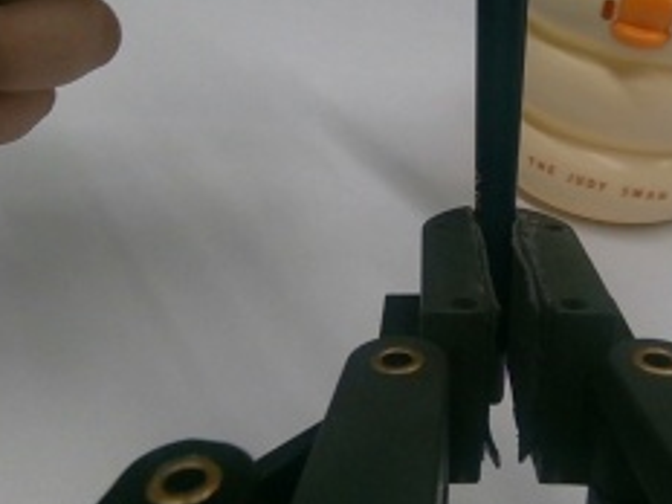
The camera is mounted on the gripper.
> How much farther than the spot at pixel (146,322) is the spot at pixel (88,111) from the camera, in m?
Depth difference is 0.099 m.
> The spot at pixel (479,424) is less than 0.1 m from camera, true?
Yes.
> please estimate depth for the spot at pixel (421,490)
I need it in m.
0.051 m, roughly.
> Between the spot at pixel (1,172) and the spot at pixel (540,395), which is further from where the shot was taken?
The spot at pixel (1,172) sits farther back.
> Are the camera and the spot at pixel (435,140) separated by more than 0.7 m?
No.
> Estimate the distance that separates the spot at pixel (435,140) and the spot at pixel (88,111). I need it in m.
approx 0.152 m
